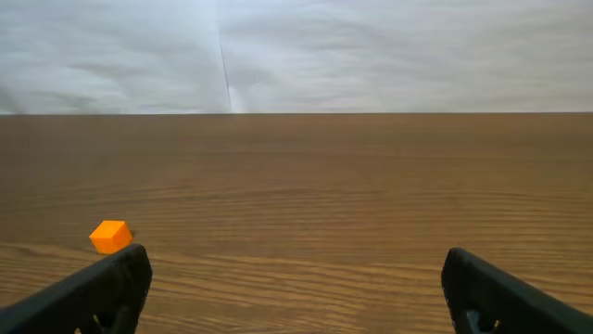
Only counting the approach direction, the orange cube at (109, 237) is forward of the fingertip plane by 17.4 cm.
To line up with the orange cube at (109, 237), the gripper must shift left.
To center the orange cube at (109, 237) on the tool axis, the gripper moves 20.3 cm left and 14.3 cm down.
